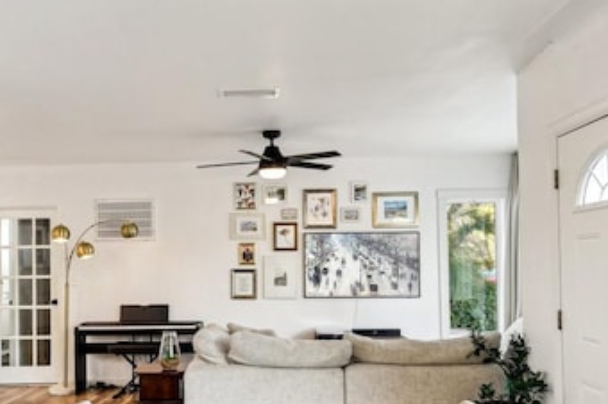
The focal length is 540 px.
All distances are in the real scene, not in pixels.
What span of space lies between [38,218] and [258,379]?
395 centimetres

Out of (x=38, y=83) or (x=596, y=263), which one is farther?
(x=38, y=83)

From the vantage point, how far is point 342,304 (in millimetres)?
6126

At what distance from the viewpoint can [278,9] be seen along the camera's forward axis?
2.59m

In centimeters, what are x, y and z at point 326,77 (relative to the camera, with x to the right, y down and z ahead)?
(12, -77, 357)

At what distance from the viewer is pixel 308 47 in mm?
3058

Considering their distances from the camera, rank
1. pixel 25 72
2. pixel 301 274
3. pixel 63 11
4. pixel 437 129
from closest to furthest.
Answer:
pixel 63 11, pixel 25 72, pixel 437 129, pixel 301 274

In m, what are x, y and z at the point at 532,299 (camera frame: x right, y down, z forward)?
(1.33, 0.59, 3.31)

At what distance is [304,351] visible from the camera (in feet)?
11.2

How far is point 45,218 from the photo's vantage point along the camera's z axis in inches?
234

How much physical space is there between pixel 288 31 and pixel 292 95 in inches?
41.7

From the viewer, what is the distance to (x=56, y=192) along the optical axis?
19.5 ft

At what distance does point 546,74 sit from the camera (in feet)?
10.8

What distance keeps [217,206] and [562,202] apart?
12.7 feet

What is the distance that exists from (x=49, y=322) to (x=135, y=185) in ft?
6.14

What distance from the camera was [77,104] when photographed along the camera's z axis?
151 inches

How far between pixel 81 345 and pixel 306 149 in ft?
10.4

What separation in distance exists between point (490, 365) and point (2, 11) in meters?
3.31

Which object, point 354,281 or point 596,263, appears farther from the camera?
point 354,281

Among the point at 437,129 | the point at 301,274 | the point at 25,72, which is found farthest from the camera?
the point at 301,274

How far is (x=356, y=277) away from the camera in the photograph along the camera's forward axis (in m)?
6.18

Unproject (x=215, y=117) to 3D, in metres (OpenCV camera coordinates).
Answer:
(-0.72, -0.66, 4.31)

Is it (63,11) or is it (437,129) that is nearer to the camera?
(63,11)
